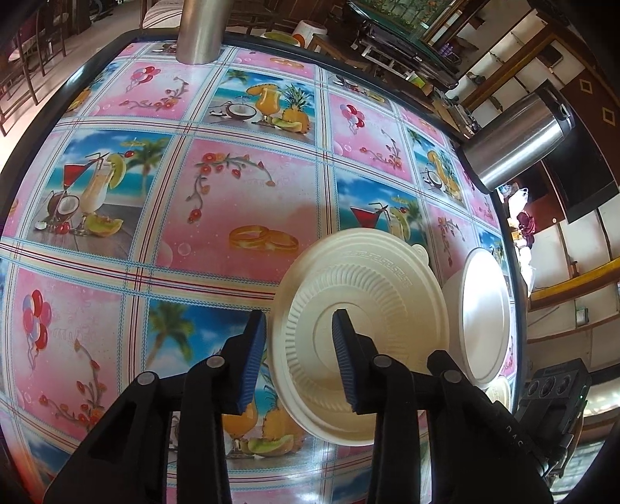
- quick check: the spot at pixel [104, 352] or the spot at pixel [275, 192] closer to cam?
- The spot at pixel [104, 352].
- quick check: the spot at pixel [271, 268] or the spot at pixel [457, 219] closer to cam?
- The spot at pixel [271, 268].
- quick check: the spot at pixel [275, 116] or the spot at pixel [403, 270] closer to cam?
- The spot at pixel [403, 270].
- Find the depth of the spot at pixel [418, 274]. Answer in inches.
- Roughly 6.6in.
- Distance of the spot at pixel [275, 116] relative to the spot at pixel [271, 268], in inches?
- Roughly 6.7in.
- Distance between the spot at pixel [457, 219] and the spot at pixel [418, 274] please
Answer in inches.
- Roughly 8.5in.
